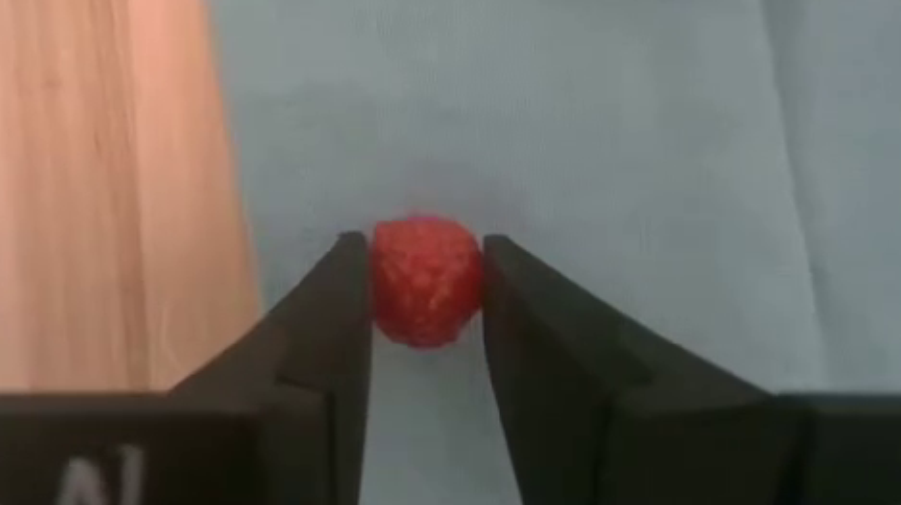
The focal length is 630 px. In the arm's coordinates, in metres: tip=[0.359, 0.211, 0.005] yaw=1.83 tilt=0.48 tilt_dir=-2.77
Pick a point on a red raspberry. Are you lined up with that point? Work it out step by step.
Red raspberry: at (423, 279)
Going straight down, the gripper lands at: (436, 269)
Offset right in the picture ~ -0.002 m
Offset up in the picture ~ -0.001 m
Picture right, in the arm's axes = (cos(yaw), sin(yaw)) = (cos(1.83), sin(1.83)) = (-0.256, 0.967)
Picture up, in the arm's axes = (-sin(yaw), cos(yaw)) = (-0.967, -0.256)
Move = offset right * picture right + offset up * picture up = -0.002 * (-0.256, 0.967) + (-0.001) * (-0.967, -0.256) = (0.001, -0.002) m
New position = tip + move = (0.359, 0.211) + (0.001, -0.002) = (0.360, 0.209) m
Length of the move = sqrt(0.001**2 + (-0.002)**2) = 0.002 m
Lined up (within 0.02 m)? 0.002 < 0.02, so yes
